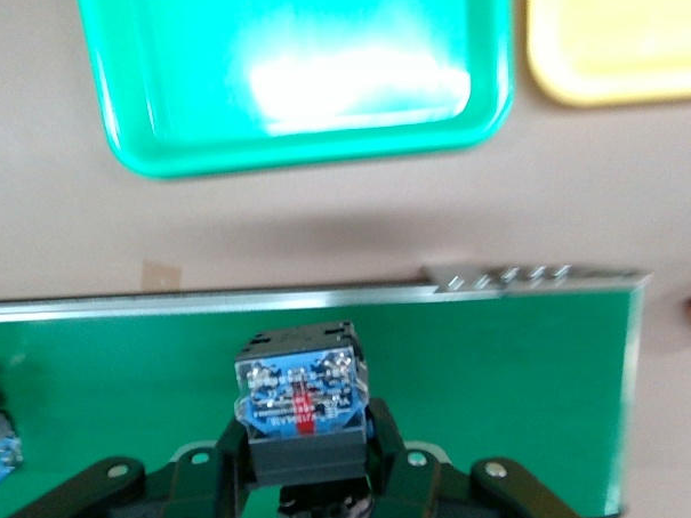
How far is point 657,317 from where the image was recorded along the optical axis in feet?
1.025

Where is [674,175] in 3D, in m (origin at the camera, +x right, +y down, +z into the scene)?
(0.218, -0.056, 0.290)

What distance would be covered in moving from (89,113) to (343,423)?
28.6 cm

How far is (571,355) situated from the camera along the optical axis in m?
0.250

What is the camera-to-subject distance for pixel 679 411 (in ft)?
1.075

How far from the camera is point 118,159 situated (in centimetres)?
28.2

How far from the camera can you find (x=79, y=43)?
29.0 cm

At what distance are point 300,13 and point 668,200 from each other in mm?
272

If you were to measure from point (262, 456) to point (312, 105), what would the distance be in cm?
22.8

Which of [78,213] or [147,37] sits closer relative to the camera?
[147,37]

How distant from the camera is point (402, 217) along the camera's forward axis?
12.02 inches

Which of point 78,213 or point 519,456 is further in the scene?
point 78,213

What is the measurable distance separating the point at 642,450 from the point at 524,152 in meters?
0.249

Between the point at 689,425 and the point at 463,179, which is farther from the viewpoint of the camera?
the point at 689,425

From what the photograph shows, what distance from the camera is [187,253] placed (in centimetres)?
31.8

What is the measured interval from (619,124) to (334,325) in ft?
0.820

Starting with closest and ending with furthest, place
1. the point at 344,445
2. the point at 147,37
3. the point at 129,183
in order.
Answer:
the point at 344,445, the point at 147,37, the point at 129,183

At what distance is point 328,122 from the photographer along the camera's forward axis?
0.292 meters

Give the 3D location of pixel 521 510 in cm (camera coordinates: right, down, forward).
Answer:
(3.8, 5.4, 9.4)

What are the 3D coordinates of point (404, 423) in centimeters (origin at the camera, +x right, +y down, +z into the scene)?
(3.5, 9.8, 26.1)

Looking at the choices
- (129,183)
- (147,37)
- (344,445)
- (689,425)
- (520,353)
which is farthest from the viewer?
(689,425)

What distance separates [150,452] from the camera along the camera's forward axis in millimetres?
271

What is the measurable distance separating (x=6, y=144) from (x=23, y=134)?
0.050ft
